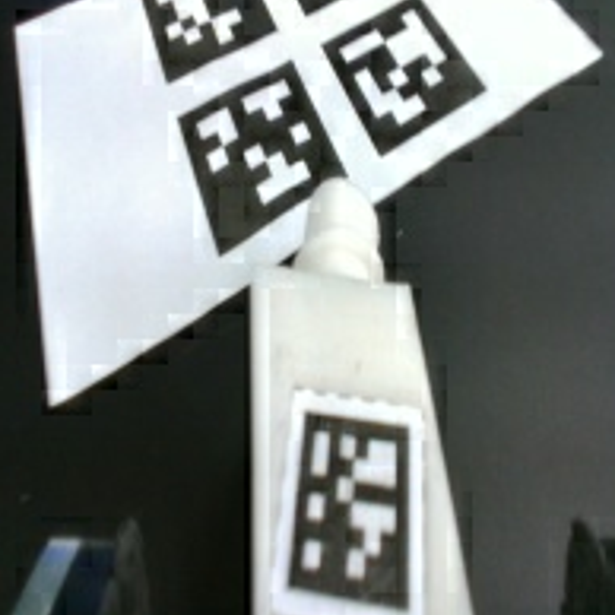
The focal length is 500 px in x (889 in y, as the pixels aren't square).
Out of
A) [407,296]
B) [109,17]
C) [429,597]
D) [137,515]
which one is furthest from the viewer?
[109,17]

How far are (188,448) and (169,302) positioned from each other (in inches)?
1.26

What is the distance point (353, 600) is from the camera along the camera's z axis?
79 mm

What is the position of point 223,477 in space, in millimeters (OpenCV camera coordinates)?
(-22, 25, 131)

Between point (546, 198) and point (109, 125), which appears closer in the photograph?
point (546, 198)

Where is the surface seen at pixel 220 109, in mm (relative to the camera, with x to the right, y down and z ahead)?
(-33, -43, 194)

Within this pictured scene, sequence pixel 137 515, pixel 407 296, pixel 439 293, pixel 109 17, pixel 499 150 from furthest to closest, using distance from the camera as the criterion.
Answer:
1. pixel 109 17
2. pixel 499 150
3. pixel 439 293
4. pixel 137 515
5. pixel 407 296

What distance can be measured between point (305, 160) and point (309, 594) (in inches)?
4.52

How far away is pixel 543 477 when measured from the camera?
0.13m

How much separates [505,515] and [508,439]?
0.044ft

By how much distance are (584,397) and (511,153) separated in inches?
2.42

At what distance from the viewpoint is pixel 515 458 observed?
129 millimetres

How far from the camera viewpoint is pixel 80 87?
0.666 ft

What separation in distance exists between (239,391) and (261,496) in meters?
0.06

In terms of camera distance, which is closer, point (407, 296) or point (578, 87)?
point (407, 296)

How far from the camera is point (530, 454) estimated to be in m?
0.13

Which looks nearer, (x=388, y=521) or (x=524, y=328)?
(x=388, y=521)

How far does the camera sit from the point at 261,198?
0.17 m

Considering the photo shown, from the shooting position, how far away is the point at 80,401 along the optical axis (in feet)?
0.47

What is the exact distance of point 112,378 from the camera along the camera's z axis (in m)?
0.14

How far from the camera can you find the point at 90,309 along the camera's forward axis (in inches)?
6.14

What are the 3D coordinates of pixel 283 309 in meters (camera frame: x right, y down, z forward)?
(-0.005, 0.000, 0.103)

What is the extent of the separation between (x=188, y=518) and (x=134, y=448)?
20 mm
